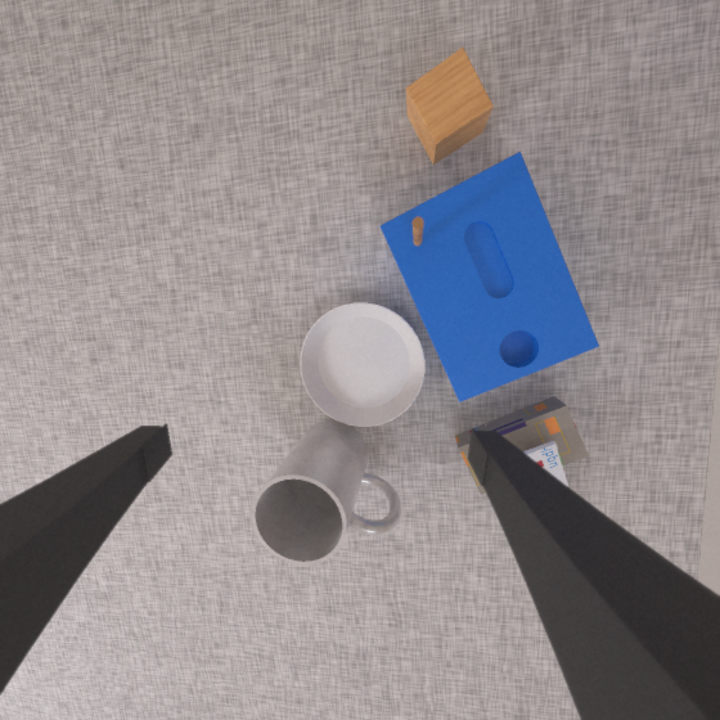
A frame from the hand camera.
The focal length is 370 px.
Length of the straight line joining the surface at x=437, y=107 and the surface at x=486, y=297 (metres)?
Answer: 0.135 meters.
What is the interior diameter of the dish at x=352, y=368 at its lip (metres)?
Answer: 0.107 meters.
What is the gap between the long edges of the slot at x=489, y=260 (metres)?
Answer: 0.019 meters.
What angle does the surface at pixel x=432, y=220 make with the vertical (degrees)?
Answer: 90°.
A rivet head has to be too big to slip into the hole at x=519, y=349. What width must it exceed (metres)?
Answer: 0.025 meters.
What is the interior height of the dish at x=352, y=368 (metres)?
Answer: 0.014 meters.
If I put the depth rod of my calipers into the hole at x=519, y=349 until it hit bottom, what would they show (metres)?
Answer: 0.011 meters.
